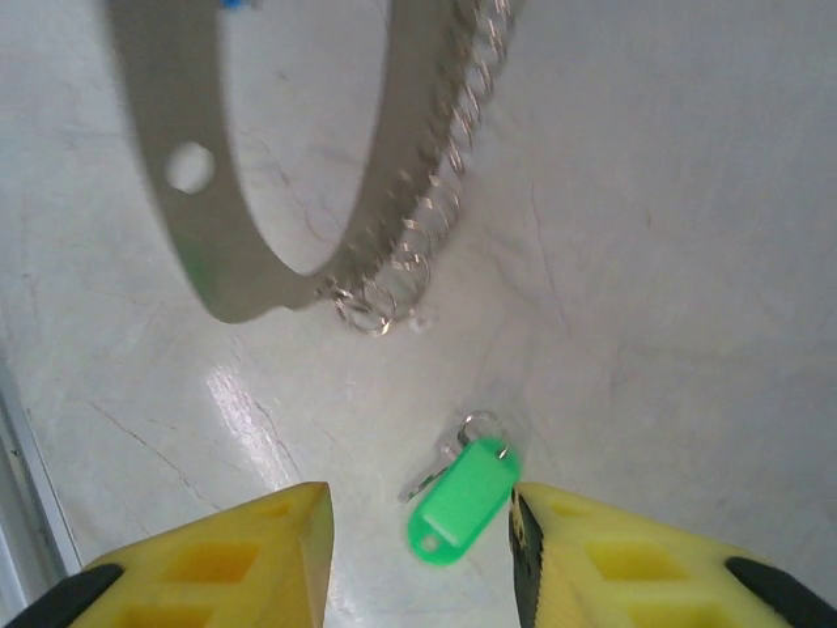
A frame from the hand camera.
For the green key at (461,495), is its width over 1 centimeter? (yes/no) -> yes
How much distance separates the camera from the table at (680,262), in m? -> roughly 0.18 meters
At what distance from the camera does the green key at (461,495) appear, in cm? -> roughly 17 centimeters
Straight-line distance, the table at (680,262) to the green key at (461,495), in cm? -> roughly 11 centimeters
